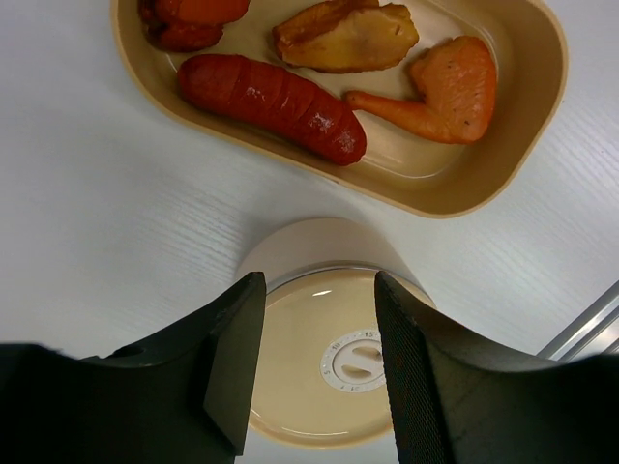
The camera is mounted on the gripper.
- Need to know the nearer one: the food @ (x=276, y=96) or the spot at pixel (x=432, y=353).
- the spot at pixel (x=432, y=353)
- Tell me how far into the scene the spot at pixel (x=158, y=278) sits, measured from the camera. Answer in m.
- 0.229 meters
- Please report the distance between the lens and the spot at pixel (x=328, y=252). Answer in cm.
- 18.5 centimeters
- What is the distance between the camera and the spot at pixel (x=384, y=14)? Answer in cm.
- 16.7 centimeters
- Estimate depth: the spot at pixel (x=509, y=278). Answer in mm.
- 266 millimeters
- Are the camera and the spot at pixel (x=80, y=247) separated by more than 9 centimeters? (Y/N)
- Y
